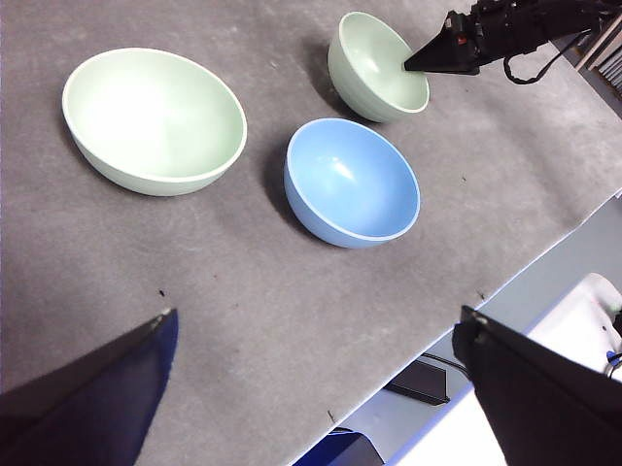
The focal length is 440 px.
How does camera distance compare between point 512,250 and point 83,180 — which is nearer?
point 83,180

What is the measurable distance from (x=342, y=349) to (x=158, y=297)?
155 millimetres

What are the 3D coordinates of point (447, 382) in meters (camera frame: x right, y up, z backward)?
(0.386, -0.443, -1.320)

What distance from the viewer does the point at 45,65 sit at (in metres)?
0.396

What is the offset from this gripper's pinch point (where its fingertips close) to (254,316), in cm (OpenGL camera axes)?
(-5.2, -4.0, -22.5)

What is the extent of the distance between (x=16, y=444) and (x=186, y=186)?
280 millimetres

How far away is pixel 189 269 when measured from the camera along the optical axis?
35.6 cm

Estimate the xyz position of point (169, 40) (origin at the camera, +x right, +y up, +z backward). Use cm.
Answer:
(-15.9, 20.7, -47.5)

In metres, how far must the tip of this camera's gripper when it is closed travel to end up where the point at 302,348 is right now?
0.239

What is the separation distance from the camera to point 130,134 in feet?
1.271

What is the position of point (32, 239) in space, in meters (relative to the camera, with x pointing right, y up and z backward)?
(-0.205, -0.004, -0.318)

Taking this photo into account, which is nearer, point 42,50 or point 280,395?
point 280,395

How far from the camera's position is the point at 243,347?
34.2 cm

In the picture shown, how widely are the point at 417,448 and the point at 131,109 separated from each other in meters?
0.385

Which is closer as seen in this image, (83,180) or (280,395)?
(280,395)

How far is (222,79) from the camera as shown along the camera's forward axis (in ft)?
1.571

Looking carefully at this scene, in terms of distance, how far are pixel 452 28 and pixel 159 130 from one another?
32.7 cm

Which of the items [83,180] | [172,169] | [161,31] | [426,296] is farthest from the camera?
[161,31]

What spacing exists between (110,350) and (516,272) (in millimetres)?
500

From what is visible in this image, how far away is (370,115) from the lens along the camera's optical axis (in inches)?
20.45

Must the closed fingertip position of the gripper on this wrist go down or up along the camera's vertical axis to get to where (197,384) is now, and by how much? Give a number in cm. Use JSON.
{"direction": "down", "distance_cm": 8.1}

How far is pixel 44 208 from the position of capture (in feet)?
1.093

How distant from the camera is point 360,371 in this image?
1.223 feet

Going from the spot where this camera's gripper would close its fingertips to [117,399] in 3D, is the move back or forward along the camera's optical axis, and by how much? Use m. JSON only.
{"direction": "back", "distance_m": 0.034}

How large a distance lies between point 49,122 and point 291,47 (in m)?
0.301

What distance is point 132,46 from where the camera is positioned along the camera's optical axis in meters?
0.451

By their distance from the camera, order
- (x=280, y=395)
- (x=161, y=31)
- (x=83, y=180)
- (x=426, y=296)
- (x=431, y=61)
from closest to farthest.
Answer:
(x=280, y=395) < (x=83, y=180) < (x=426, y=296) < (x=161, y=31) < (x=431, y=61)
